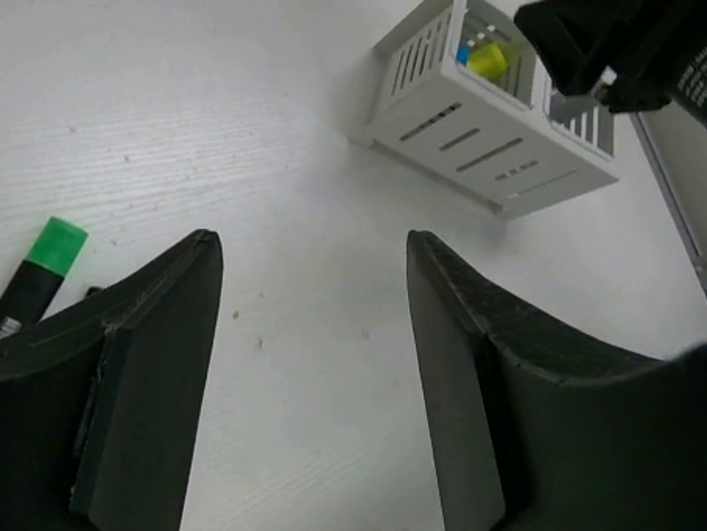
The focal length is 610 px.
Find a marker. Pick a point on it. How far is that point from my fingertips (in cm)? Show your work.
Where the fingertips would meet: pixel (312, 242), depth ≈ 14.9 cm
Marker: pixel (42, 271), depth ≈ 36.7 cm
Forward = object depth - fingertip depth = 36.7 - 14.9 = 21.8 cm
Right of the fingertips ≈ -17.2 cm
Down from the fingertips ≈ 4.2 cm
Distance = sqrt(forward^2 + right^2 + down^2) = sqrt(21.8^2 + (-17.2)^2 + 4.2^2) = 28.1 cm
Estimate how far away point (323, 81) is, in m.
0.536
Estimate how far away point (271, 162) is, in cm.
48.6
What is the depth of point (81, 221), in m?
0.402
